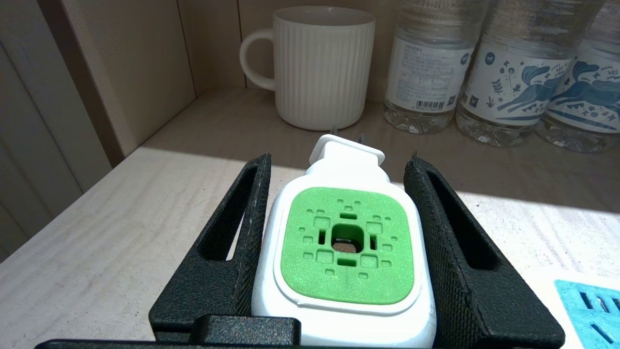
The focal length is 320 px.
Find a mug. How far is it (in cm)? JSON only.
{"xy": [321, 35], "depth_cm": 26.4}
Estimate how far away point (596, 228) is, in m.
0.218
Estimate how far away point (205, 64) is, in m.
0.381
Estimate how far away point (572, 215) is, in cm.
22.9
